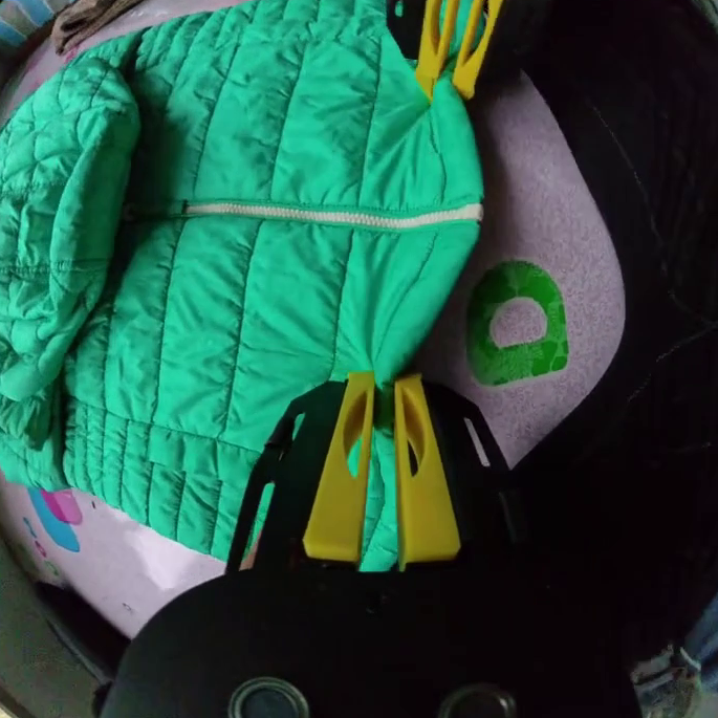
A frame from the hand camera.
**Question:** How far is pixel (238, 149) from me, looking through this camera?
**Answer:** 13.5 cm from the camera.

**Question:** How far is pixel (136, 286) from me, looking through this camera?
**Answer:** 14.9 cm from the camera.

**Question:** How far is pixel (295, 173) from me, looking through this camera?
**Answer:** 13.5 cm from the camera.

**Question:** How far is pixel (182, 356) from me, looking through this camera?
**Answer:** 14.9 cm from the camera.

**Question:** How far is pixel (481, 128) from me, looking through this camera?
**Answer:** 12.1 cm from the camera.

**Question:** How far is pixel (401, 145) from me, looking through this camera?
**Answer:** 12.7 cm from the camera.

